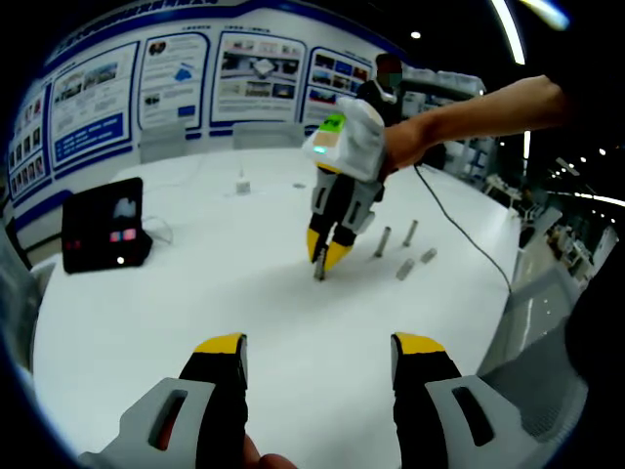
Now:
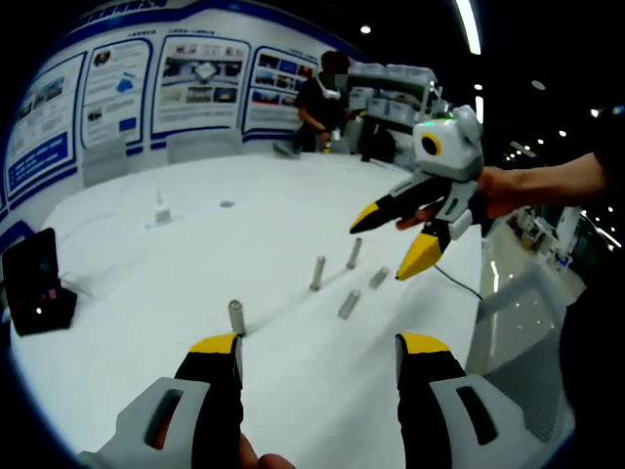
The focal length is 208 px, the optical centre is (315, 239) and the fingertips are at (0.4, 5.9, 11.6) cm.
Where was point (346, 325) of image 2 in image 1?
[400, 290]
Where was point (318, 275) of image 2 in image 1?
[383, 244]
